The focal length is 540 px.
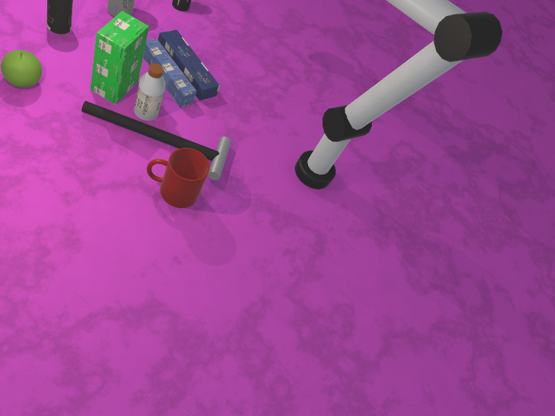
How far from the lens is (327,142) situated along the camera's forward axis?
3.882ft

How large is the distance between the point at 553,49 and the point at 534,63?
0.196 metres

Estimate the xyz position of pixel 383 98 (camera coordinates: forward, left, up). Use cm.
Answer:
(102.0, -19.9, 20.7)

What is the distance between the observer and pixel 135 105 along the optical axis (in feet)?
3.932

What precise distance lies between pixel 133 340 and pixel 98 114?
499 millimetres

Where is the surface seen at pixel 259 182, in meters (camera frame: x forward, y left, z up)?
(1.231, 0.040, 0.059)

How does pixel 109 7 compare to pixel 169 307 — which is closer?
pixel 169 307

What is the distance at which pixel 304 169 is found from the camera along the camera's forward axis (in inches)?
49.31

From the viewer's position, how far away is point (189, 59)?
131.6 cm

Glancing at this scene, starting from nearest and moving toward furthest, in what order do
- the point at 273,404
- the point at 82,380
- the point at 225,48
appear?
the point at 82,380 < the point at 273,404 < the point at 225,48

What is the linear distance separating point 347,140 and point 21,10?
0.816m

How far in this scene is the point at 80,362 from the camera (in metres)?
0.889

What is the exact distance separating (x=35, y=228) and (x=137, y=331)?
0.268 m

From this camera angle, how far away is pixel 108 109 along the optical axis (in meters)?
1.163

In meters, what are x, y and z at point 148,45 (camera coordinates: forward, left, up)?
(1.281, 0.306, 0.385)

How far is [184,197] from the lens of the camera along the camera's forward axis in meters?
1.088

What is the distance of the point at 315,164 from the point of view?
1.241 metres

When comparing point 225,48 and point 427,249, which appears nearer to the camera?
point 427,249

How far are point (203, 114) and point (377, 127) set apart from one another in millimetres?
492

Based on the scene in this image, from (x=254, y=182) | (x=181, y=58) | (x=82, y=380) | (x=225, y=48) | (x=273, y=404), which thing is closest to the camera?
(x=82, y=380)

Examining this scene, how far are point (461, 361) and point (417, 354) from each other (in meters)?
0.107

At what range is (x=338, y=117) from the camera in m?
1.117
